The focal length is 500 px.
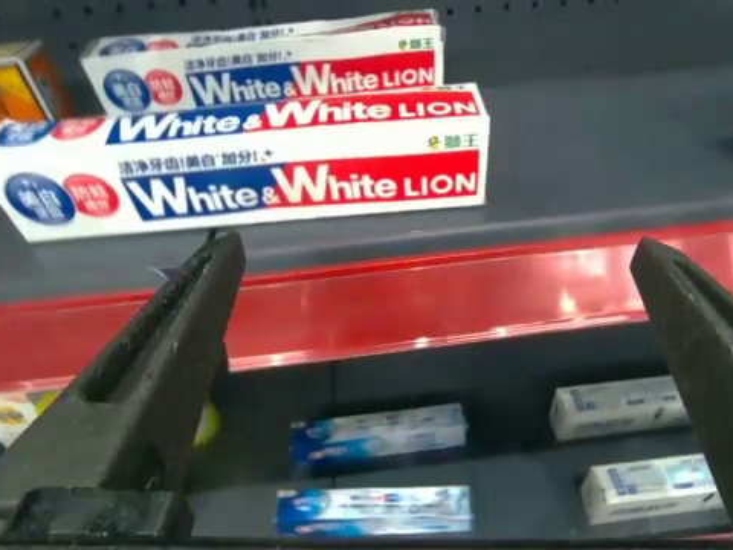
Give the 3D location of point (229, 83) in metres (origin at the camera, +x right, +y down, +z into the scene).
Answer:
(-0.081, -0.115, 0.305)

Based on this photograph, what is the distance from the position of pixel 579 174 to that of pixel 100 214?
0.22 m

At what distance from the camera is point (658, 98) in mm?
291

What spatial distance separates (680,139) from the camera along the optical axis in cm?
25.5

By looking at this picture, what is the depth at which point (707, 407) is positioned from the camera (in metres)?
0.09

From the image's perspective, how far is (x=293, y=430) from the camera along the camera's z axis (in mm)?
578

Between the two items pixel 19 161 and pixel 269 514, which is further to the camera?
pixel 269 514

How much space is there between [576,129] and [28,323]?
0.923 feet

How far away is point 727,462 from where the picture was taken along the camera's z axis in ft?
0.28

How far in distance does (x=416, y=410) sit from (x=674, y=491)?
280 millimetres

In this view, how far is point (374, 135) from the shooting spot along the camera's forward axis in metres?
0.20

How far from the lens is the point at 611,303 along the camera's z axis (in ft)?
0.70

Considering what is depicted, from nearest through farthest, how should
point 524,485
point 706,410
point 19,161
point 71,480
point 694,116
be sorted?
point 71,480, point 706,410, point 19,161, point 694,116, point 524,485

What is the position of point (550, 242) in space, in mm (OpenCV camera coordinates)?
(80, -14, 212)

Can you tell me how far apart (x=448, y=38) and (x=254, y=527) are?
0.51 metres

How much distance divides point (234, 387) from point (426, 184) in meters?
0.52

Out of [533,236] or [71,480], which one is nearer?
[71,480]

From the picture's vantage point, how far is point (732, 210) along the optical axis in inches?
8.37

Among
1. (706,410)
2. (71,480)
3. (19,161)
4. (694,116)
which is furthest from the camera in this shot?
(694,116)

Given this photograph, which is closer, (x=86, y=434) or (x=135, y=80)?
(x=86, y=434)

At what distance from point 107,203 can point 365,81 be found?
16.4 centimetres

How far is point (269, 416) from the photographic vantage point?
2.075 ft

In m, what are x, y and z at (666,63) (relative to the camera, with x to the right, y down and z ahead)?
(0.205, -0.144, 0.327)
